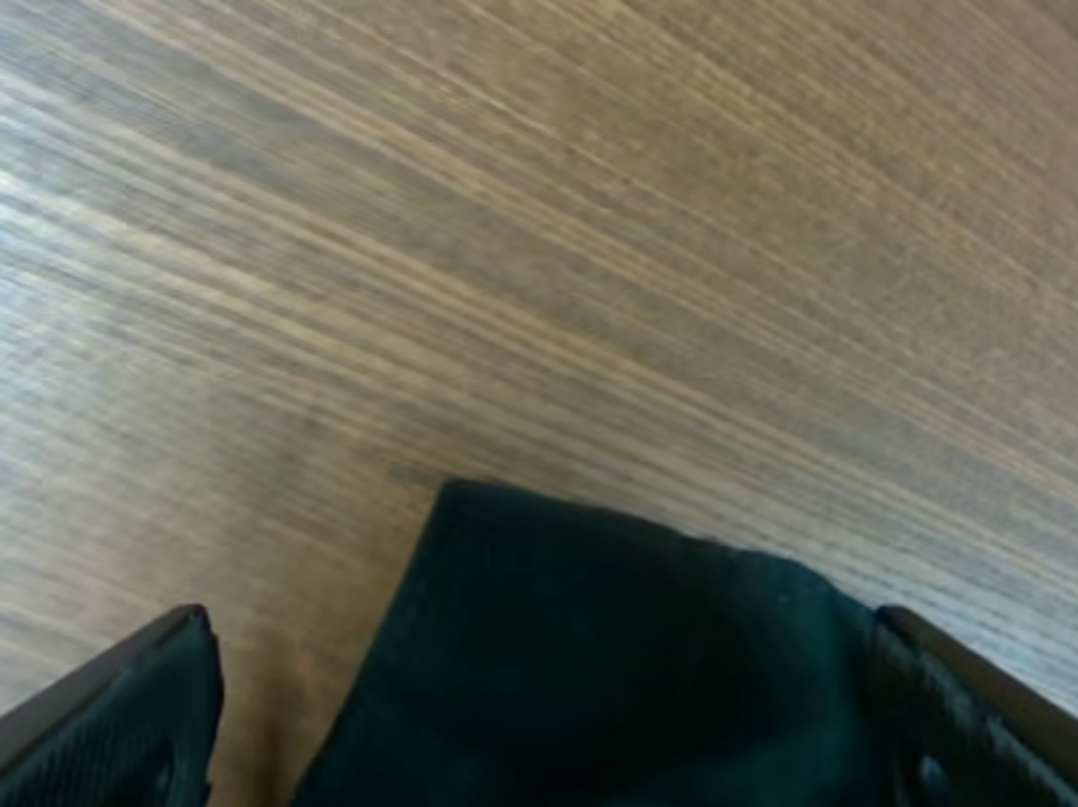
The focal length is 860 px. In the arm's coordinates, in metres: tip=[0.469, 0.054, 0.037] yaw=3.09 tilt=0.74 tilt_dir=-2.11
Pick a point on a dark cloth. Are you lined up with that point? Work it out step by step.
Dark cloth: at (610, 673)
Going straight down, the gripper lands at: (427, 603)
Error right in the image ≈ 0.033 m
Error up in the image ≈ -0.012 m
Image right, in the arm's axes = (cos(yaw), sin(yaw)) = (cos(3.09), sin(3.09)) = (-0.999, 0.052)
Image up, in the arm's axes = (-sin(yaw), cos(yaw)) = (-0.052, -0.999)
Move = error right * image right + error up * image up = 0.033 * (-0.999, 0.052) + (-0.012) * (-0.052, -0.999) = (-0.032, 0.014) m
Goal = tip + move = (0.469, 0.054) + (-0.032, 0.014) = (0.437, 0.068) m
Distance to move = sqrt((-0.032)^2 + 0.014^2) = 0.035 m
Lined up (within 0.02 m)? 0.035 >= 0.02, so no
